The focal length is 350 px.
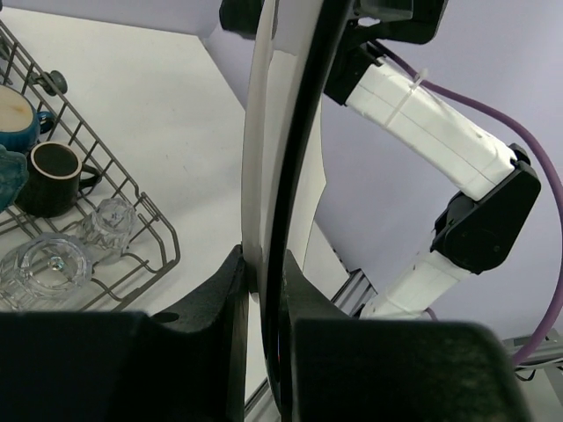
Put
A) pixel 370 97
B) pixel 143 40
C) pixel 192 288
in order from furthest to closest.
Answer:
pixel 143 40 → pixel 192 288 → pixel 370 97

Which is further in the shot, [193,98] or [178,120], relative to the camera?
[193,98]

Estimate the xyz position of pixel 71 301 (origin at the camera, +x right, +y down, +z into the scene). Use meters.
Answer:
(-0.248, 0.106, 0.406)

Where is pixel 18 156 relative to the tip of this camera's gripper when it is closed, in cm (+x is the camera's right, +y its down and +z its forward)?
(-21.5, -6.6, 13.7)

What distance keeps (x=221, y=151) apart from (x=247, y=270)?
2.033 feet

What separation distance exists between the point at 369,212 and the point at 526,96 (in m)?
0.370

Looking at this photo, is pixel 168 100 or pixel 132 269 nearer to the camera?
pixel 132 269

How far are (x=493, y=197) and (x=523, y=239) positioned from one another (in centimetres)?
41.8

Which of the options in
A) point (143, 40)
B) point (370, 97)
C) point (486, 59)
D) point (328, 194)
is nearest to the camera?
point (370, 97)

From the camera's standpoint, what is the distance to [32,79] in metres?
0.426

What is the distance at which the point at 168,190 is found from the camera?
578 millimetres

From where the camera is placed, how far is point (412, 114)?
35.9 centimetres

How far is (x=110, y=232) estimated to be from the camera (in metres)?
0.397

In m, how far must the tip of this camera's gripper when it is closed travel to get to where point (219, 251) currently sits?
0.458

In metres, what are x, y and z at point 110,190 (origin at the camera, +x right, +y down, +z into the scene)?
(-0.251, -0.034, 0.506)

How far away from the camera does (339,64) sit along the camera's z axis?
35.3cm

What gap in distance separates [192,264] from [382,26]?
41.3 cm

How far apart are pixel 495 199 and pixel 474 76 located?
1.266 ft

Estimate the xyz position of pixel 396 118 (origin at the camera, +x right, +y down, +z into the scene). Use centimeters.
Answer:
(12.4, -10.1, 36.6)

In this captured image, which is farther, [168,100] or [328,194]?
[328,194]

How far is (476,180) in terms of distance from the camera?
35.6cm

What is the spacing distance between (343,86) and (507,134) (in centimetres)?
42.3

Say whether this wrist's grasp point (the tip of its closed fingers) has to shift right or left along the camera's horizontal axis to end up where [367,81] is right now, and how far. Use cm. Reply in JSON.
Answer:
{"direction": "right", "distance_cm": 9.7}

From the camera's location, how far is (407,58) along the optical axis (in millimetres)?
666

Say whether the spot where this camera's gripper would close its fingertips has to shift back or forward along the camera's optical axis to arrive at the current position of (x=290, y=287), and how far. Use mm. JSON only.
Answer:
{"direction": "back", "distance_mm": 53}

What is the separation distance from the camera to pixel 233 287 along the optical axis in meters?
0.097

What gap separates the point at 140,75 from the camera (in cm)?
65.3
